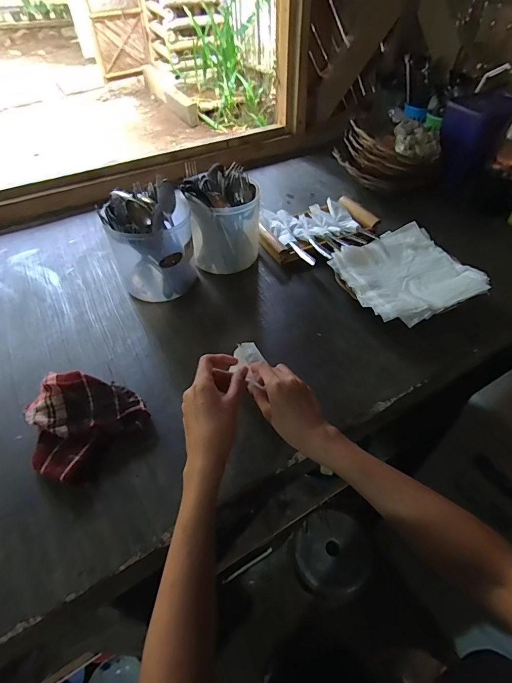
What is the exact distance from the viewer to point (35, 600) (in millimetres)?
358

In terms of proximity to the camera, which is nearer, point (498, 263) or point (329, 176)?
point (498, 263)

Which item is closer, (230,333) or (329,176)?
(230,333)

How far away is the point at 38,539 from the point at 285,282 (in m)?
0.53

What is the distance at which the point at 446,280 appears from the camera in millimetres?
625

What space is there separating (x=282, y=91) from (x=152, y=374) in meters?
0.92

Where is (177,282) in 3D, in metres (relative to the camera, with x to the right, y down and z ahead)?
(-0.140, -0.107, 0.647)

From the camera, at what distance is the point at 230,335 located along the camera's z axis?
59.8cm

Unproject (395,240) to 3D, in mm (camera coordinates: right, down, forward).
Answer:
(272, -197, 703)

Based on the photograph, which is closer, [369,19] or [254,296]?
[254,296]

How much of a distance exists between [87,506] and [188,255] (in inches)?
16.29

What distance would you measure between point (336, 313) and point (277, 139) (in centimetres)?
70.3

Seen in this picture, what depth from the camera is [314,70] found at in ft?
3.53

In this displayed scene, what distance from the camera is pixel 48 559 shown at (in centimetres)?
38.1

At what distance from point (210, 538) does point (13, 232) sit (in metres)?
0.82

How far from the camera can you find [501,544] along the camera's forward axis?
0.33 meters

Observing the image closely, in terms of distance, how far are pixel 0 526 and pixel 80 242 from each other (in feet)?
1.88

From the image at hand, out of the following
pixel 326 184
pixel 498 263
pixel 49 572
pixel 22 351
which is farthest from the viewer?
pixel 326 184

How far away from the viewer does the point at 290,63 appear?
94.9 centimetres

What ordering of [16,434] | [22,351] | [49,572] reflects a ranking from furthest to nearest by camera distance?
[22,351] → [16,434] → [49,572]

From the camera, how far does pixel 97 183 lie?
33.30 inches

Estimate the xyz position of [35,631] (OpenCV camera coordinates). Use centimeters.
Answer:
(-22.2, 29.2, 36.3)

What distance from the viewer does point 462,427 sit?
67.6cm
